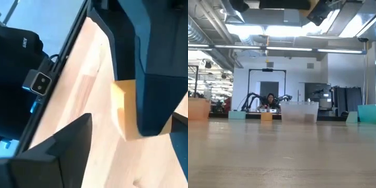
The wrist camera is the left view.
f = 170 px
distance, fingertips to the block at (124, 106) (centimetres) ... 1.9
